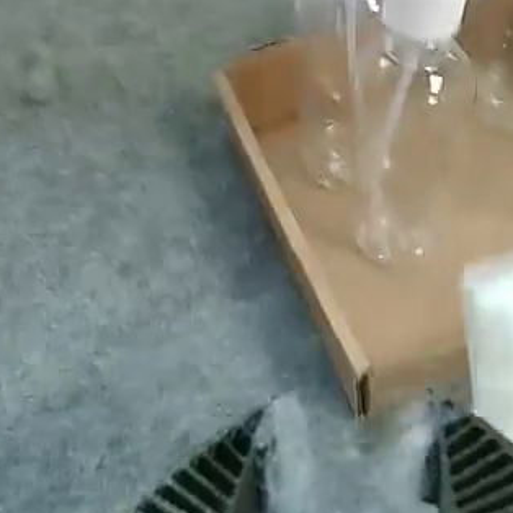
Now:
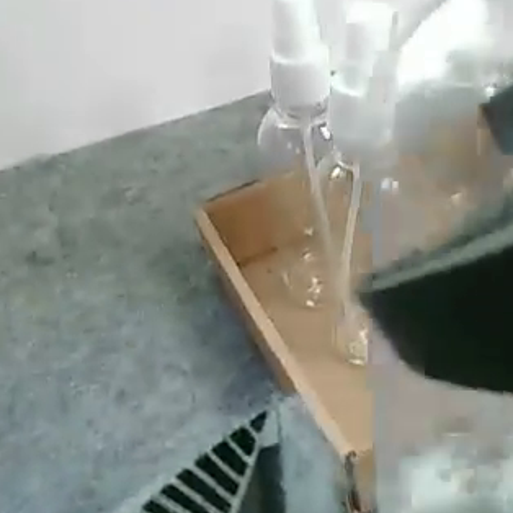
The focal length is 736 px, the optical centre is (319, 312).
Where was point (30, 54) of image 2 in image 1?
out of view
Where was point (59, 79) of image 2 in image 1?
out of view
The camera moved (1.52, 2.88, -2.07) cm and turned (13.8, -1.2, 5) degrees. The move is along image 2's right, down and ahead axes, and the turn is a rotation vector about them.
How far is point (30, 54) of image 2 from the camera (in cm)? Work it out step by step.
Match in image 1: out of view, so can't triangulate
Estimated depth ≈ 47.1 cm
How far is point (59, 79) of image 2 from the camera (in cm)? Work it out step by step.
Match in image 1: out of view, so can't triangulate
Estimated depth ≈ 48.7 cm
